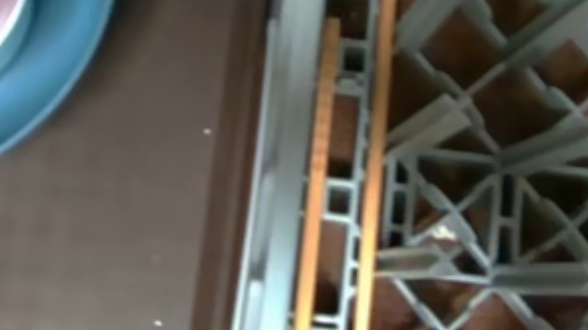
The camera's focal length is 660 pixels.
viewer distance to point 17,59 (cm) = 30.1
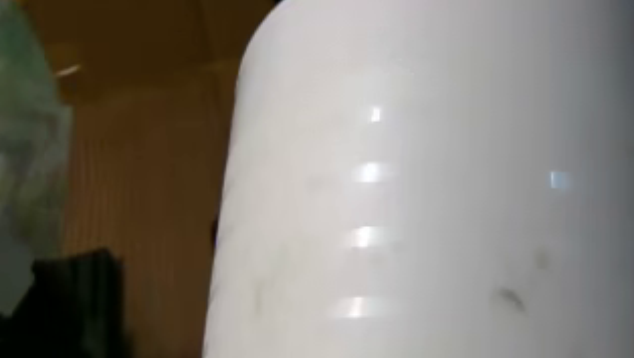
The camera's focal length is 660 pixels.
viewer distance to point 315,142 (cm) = 8.6
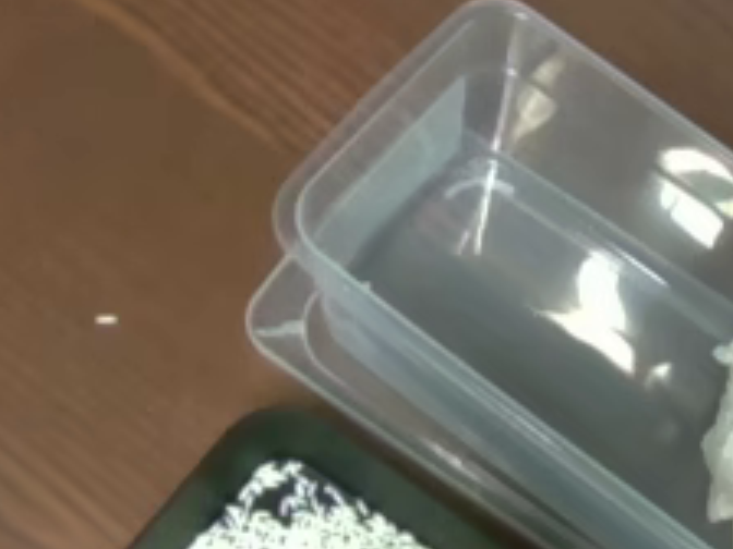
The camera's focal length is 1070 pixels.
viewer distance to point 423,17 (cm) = 53.6
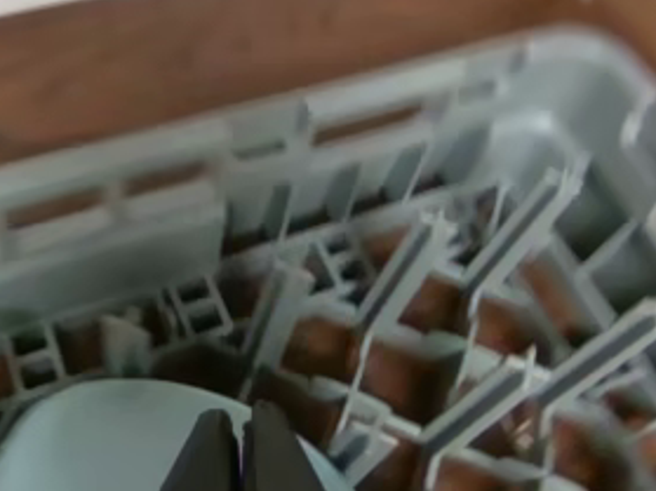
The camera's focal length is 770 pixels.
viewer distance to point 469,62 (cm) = 29.2
